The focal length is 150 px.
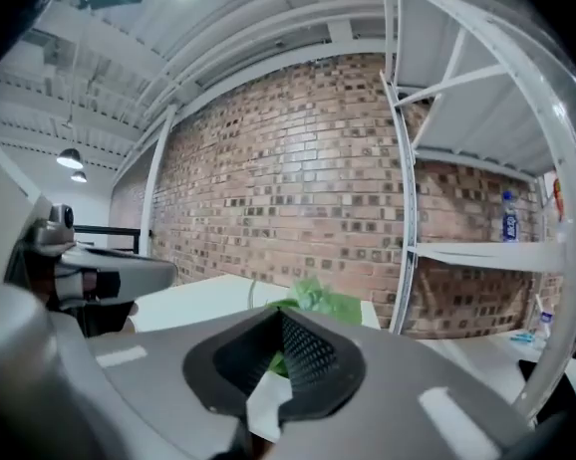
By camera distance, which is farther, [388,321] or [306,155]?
[306,155]

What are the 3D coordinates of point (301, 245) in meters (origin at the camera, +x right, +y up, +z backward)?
(0.066, -0.075, -0.728)

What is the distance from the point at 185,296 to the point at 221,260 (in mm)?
433

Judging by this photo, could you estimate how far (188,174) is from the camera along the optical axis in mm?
1153

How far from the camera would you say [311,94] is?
0.756 m

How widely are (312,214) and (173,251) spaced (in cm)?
128.7

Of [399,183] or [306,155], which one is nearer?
[399,183]

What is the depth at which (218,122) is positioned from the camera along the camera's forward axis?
41.68 inches

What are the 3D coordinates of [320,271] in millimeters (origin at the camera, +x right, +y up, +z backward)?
(152, -194, -684)

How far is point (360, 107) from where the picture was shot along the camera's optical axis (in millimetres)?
646

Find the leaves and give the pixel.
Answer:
[315,301]

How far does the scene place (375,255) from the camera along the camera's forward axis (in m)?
0.600

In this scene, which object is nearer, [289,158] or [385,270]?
[385,270]

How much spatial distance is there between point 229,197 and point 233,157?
29.0 cm

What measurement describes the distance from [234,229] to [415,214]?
0.923m

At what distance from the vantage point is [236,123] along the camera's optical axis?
0.970 metres

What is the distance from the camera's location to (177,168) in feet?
4.114

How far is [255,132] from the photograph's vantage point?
2.925 feet
